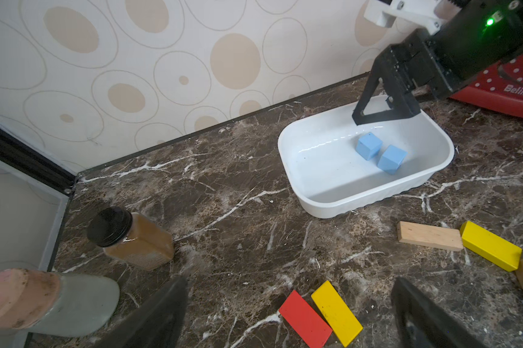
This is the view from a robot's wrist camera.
Input: What should the robot do to move the jar seen at (130,237) to where the cube seen at (370,143) is? Give the distances along the camera's left/right, up/down and forward/back. Answer in centimeters.
Output: right by 32.8cm / up by 11.9cm / forward by 11.0cm
Input: Keeping the white tub seen at (337,183) where it is, which way must the jar seen at (130,237) be moved to reach it, right or left?
Output: right
Input: In the image, does the jar seen at (130,237) appear up or down from the white tub seen at (337,183)?
Output: down
Input: Would a 59cm forward shift leave the gripper's fingertips beyond the white tub seen at (337,183)?
Output: yes
